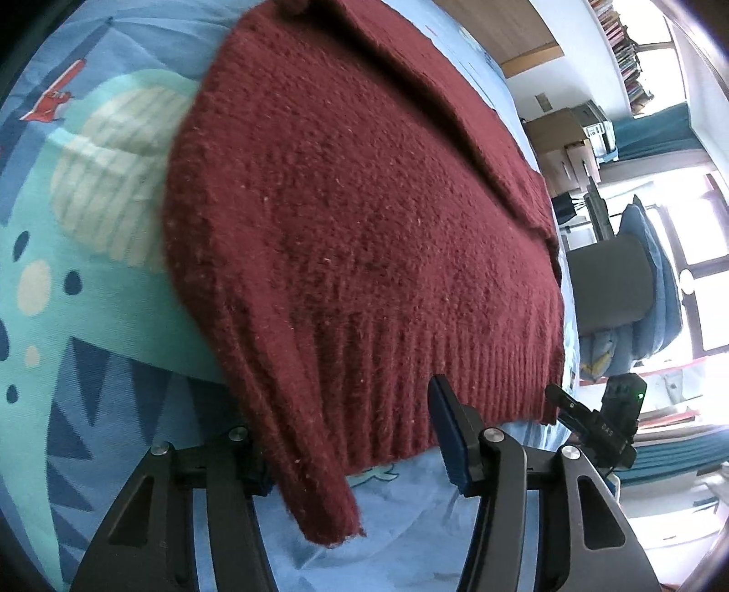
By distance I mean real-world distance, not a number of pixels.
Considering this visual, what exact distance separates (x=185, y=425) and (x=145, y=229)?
0.273ft

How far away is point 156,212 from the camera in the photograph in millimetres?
90

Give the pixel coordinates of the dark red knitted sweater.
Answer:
[355,218]

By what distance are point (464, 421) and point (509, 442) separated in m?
0.020

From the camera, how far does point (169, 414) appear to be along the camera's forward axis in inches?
3.39

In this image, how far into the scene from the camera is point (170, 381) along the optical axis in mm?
89

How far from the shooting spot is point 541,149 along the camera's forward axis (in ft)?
4.763

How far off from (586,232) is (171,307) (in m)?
2.337

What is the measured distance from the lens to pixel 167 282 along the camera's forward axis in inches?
3.63

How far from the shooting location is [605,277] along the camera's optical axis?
86.3 cm

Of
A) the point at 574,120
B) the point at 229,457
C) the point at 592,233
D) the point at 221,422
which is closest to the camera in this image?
the point at 229,457

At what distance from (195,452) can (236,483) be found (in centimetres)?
2.2

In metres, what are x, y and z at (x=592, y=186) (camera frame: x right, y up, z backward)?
(1.474, 0.776, -1.274)

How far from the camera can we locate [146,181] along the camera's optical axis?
85 millimetres

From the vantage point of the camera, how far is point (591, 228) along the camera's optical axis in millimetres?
1542

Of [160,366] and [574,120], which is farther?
[574,120]

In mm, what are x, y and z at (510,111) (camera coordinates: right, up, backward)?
(613, 841, -884)
